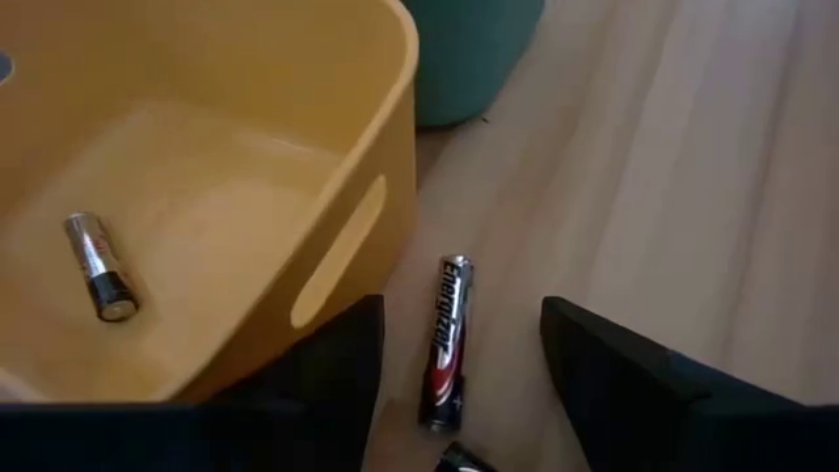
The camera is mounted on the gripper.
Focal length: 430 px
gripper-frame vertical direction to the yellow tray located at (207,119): up
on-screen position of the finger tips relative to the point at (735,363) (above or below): above
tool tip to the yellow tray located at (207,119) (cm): 12.3
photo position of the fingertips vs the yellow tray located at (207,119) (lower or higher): lower
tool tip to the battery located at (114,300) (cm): 10.1
